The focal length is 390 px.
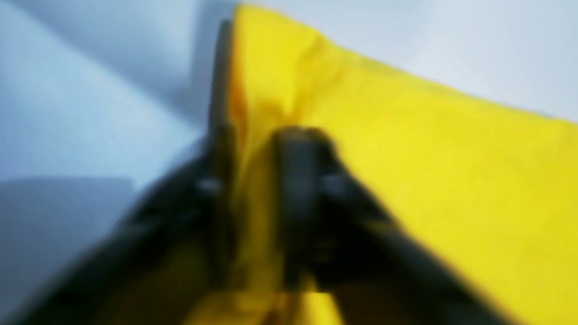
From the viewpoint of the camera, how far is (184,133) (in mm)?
129

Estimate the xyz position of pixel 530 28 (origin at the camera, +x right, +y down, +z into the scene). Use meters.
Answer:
(0.086, -0.048, 0.142)

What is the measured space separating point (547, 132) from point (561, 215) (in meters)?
0.028

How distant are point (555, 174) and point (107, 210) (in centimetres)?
15.0

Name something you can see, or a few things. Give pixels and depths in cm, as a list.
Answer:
- T-shirt [513, 197]: 13.2 cm

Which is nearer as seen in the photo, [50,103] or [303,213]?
[303,213]

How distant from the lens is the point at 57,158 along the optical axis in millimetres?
125

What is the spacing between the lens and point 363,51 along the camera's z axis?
136 mm

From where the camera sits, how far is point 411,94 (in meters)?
0.131

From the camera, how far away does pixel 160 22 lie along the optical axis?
0.131 meters

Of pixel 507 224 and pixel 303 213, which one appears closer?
pixel 303 213

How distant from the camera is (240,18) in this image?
0.130 metres

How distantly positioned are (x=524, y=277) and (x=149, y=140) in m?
0.132

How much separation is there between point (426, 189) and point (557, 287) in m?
0.054

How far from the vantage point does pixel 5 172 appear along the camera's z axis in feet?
0.403

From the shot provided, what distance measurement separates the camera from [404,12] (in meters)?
0.138

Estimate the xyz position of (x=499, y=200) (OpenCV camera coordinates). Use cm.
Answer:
(6.9, 1.3, 13.2)
